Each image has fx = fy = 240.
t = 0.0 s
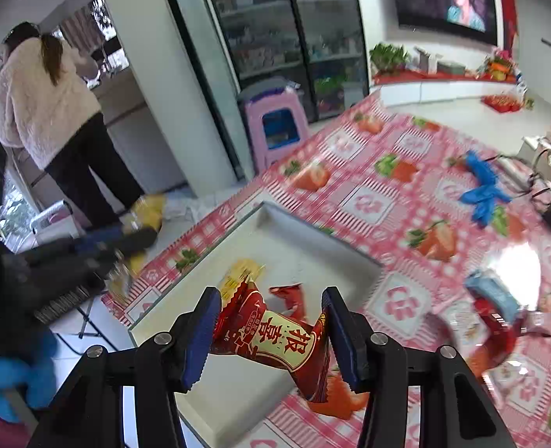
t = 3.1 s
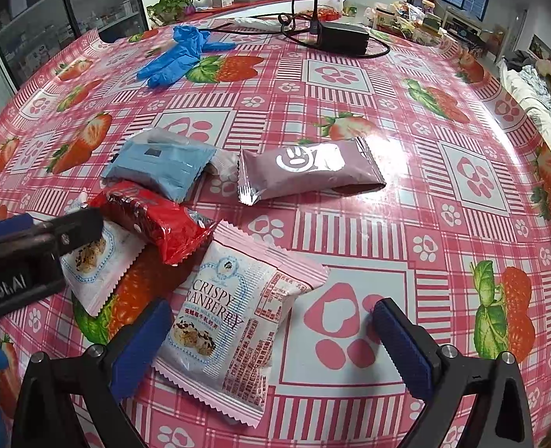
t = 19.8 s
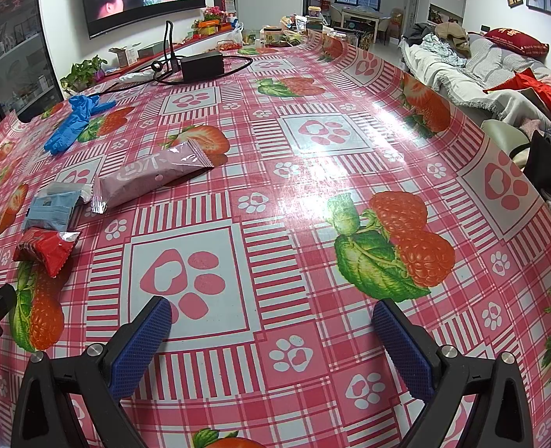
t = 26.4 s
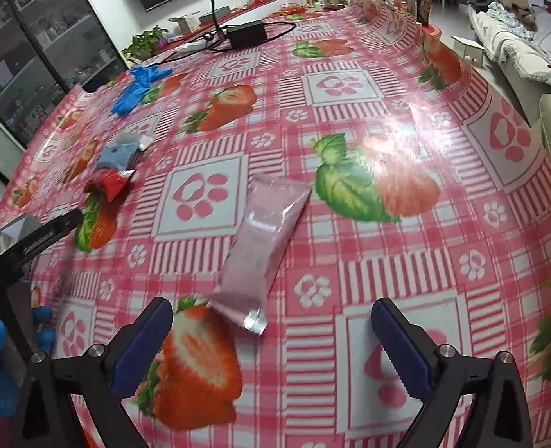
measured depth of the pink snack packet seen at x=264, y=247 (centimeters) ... 12.8
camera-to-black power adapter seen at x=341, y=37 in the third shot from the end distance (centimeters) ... 23.3
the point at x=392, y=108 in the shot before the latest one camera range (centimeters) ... 21.8
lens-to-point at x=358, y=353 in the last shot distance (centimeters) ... 10.0
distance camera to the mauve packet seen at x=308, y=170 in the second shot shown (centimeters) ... 12.8
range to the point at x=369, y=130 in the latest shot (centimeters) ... 16.6
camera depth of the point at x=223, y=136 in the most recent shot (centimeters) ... 19.9
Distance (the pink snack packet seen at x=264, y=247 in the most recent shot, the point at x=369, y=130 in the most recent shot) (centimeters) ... 12.1
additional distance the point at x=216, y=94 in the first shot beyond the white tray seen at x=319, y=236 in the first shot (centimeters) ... 65.7
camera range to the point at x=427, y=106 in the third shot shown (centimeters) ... 18.3
